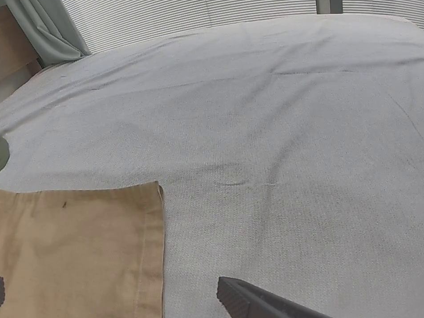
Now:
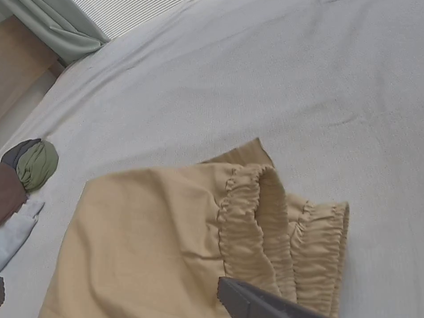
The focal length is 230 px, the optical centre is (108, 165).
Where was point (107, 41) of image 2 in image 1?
[87, 54]
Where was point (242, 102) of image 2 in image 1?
[164, 148]
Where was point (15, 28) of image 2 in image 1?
[4, 19]
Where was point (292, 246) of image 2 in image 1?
[160, 273]
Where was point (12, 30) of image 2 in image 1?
[1, 19]
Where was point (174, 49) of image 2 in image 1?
[136, 83]
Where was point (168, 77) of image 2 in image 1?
[120, 108]
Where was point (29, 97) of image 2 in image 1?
[0, 88]
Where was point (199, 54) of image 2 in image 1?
[153, 94]
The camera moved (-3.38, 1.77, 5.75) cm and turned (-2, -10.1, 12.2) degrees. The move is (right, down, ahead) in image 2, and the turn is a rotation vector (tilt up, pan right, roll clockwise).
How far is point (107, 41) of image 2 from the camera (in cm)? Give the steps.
In image 1: (87, 54)
Lens distortion: too large to triangulate
Estimated depth ≈ 119.9 cm
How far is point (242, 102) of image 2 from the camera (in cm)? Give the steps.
In image 1: (164, 148)
Lens distortion: too large to triangulate
Estimated depth ≈ 25.3 cm
